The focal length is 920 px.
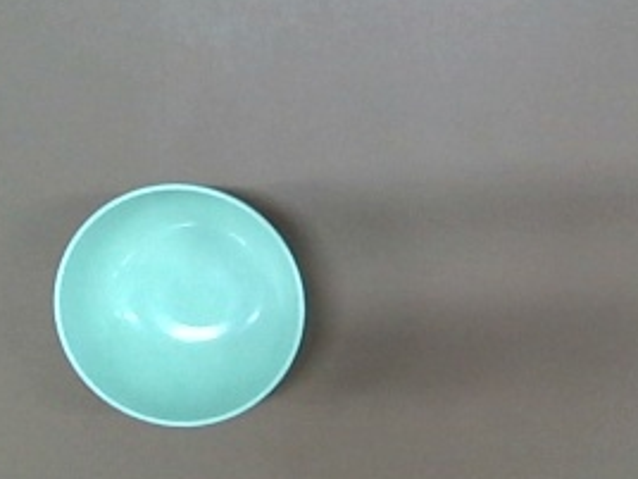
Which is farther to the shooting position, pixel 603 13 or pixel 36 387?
pixel 36 387

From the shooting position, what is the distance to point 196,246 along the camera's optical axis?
54.6 centimetres

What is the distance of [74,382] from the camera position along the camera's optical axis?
581mm

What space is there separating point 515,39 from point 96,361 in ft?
0.970

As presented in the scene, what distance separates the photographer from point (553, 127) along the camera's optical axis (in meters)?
0.518

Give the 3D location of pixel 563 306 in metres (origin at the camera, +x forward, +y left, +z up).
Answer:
(0.539, -0.145, -0.039)

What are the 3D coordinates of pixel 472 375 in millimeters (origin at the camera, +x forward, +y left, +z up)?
(554, -93, -81)

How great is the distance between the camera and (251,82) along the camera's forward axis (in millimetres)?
530

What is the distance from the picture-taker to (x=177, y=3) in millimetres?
524

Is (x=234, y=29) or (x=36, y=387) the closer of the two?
(x=234, y=29)

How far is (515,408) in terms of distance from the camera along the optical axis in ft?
1.823

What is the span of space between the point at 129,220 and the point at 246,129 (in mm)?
83

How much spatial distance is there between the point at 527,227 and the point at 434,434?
0.139 metres

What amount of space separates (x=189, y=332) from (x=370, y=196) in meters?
0.133

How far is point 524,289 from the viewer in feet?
1.770

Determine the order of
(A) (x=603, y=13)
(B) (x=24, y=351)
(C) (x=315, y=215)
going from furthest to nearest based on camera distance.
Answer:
(B) (x=24, y=351), (C) (x=315, y=215), (A) (x=603, y=13)

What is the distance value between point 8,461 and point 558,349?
34.5 centimetres

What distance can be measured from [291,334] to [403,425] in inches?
3.94

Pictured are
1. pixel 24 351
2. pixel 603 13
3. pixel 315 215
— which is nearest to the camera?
pixel 603 13

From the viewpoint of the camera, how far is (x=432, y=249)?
1.772 ft

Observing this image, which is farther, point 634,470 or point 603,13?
point 634,470

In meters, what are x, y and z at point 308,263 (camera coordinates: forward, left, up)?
(0.551, 0.005, -0.014)

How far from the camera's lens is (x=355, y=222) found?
54.2cm
